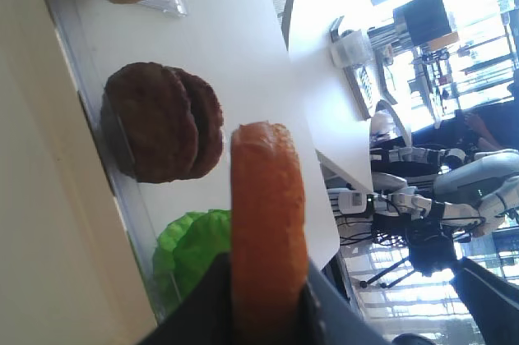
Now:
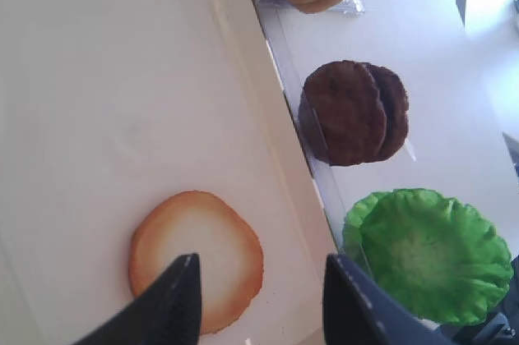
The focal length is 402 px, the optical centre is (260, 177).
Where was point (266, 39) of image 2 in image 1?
[56, 27]
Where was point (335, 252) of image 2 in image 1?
[140, 285]
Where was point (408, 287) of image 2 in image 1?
hidden
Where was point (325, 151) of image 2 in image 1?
[131, 165]
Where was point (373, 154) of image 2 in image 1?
[185, 171]
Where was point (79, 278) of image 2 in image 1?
out of view
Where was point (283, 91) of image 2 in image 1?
[77, 91]
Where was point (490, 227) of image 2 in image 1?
hidden
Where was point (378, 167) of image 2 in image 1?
[199, 182]
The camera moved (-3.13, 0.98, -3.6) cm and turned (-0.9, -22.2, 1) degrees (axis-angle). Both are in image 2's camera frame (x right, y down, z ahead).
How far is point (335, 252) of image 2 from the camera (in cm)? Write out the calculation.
In image 1: (140, 285)
Lens distortion: small
Without the rotation = (140, 285) rotated by (0.9, 22.2, -1) degrees = (301, 275)
Parallax in x = 301 − 335 = -34 px
Pixels from centre = 301 − 260 = 41 px
Depth = (focal length × move right − pixels from centre × move ahead) ÷ parallax = (402 × (-3.13) − 41 × (-3.6)) ÷ (-34) = (-1258.26 − (-147.6)) ÷ (-34) = -1110.66 ÷ (-34) = 32.7 cm
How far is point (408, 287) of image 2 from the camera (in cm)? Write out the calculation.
In image 1: hidden, so can't triangulate
Estimated depth ≈ 35.0 cm
